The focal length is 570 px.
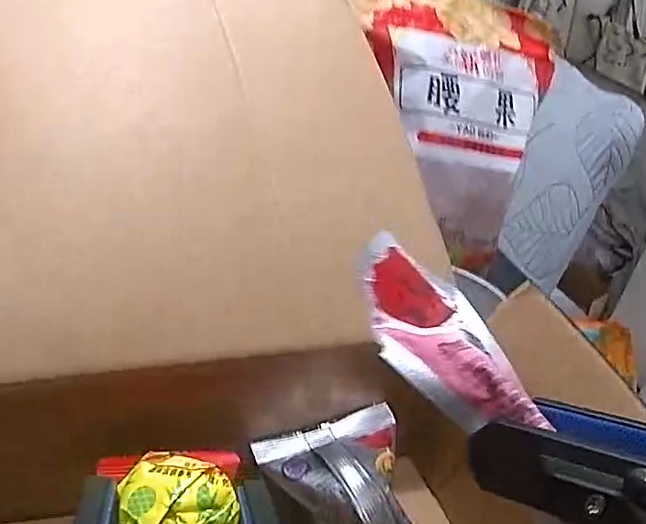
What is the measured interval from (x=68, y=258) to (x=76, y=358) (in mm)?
38

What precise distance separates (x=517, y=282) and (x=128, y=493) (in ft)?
1.588

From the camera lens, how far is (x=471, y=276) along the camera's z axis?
38.6 centimetres

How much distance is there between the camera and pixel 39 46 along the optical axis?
0.738 ft

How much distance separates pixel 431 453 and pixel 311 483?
87mm

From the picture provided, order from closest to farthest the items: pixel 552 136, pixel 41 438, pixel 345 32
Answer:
pixel 41 438 → pixel 345 32 → pixel 552 136

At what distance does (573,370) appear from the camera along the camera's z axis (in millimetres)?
214

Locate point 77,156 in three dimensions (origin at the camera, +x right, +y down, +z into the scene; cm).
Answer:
(-9.6, -4.5, 21.0)

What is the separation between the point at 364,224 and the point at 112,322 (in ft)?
0.394

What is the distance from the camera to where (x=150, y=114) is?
23.1 cm

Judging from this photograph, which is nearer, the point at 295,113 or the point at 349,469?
the point at 349,469

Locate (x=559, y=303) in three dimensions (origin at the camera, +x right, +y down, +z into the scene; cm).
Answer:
(70.1, 9.5, 155.3)

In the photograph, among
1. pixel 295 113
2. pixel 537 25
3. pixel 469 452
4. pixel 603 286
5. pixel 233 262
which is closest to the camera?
pixel 469 452

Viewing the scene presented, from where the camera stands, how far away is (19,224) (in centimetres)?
18.9

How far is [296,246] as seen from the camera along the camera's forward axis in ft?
0.771

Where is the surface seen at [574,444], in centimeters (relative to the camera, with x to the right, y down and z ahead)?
(6.1, 3.9, 11.8)

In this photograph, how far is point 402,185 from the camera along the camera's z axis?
0.273 meters

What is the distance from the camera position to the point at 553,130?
59.8 centimetres

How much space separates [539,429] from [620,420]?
34 mm

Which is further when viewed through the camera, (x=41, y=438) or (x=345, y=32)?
(x=345, y=32)

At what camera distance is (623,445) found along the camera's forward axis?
13.4 centimetres

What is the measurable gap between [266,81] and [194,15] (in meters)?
0.054

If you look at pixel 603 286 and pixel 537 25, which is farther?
pixel 603 286
